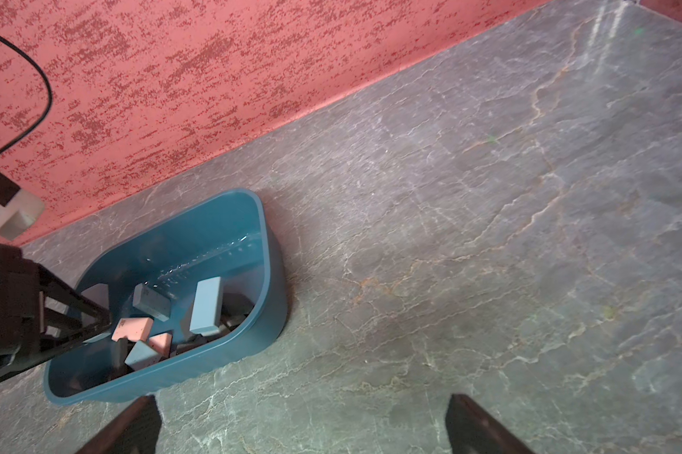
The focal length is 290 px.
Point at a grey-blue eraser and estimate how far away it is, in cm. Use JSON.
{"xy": [208, 288], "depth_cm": 26.9}
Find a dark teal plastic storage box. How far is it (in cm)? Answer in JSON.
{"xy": [217, 239], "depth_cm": 35.9}
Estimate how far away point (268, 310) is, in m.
0.239
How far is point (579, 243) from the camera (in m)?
0.224
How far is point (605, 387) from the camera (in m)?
0.178
